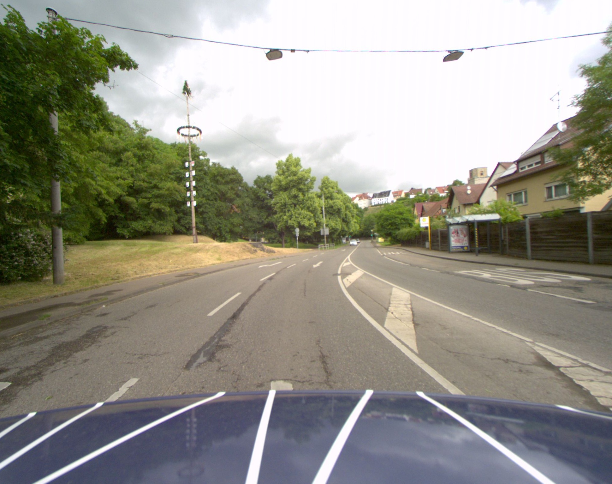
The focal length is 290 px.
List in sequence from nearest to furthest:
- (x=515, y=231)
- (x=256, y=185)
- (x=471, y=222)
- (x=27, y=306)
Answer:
(x=27, y=306) < (x=515, y=231) < (x=471, y=222) < (x=256, y=185)

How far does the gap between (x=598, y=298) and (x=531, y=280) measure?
293 cm

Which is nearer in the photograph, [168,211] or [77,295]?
[77,295]

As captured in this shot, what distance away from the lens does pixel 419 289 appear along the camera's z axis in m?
9.94

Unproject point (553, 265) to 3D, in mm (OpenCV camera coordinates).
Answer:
(10595, 1044, 13880)

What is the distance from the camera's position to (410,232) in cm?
4181

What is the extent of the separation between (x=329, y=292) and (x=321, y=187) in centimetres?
5496

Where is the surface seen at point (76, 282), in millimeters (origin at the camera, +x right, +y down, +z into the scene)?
(-9076, 1612, 10305)

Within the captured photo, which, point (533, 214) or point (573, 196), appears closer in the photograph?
point (573, 196)

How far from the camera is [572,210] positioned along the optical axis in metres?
25.2

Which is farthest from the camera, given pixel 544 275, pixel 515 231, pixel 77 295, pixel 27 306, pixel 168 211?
pixel 168 211

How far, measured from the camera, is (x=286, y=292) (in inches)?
381

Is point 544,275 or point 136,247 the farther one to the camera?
point 136,247

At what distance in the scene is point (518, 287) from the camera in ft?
32.8

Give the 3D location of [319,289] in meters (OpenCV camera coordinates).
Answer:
(0.39, 1.65, 10.14)

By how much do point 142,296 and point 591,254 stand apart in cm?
1702

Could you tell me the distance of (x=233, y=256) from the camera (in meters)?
24.8

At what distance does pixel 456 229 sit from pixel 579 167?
11.0 meters

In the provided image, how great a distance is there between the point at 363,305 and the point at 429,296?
7.89 feet

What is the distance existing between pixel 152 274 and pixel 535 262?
61.3 ft

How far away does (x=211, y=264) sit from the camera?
19351 mm

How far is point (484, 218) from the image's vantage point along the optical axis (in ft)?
67.9

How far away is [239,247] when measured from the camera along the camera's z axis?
91.4 feet
